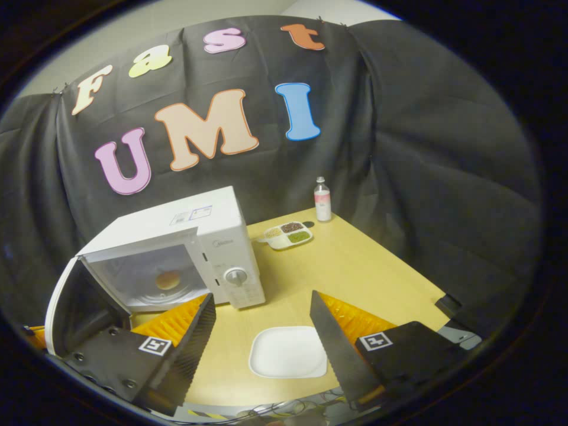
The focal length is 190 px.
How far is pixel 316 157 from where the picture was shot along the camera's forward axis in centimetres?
77.0

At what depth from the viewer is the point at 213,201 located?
42.2 centimetres

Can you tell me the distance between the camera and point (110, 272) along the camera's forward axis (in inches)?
12.29

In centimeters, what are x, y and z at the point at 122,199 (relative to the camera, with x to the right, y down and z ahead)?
(-70.2, -7.7, 60.0)

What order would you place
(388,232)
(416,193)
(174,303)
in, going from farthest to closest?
(388,232)
(416,193)
(174,303)

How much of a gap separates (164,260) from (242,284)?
34.1cm

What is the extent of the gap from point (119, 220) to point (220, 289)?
41.7cm

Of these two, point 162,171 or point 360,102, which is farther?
point 360,102

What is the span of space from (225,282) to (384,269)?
0.39 metres

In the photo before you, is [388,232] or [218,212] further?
[388,232]

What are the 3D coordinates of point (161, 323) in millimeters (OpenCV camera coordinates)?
(-70, 75, 75)

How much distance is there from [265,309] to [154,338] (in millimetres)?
370

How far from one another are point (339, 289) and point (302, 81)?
867mm

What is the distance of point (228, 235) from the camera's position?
0.964ft

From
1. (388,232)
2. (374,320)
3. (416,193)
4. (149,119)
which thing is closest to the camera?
(374,320)

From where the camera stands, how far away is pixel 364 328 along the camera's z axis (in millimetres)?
81

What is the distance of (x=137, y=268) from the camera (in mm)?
444

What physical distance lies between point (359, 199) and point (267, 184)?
1.597ft

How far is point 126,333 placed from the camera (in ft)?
0.16

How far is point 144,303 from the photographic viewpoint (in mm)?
325

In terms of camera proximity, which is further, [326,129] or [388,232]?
[388,232]

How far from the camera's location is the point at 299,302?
38.6cm

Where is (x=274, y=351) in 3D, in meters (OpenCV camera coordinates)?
(-0.007, 0.294, 0.263)
